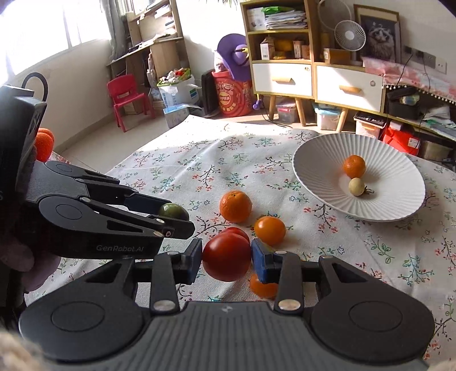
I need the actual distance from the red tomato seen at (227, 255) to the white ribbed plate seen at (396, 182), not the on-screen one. about 29.1 centimeters
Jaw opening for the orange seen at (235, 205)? about 4.1 centimeters
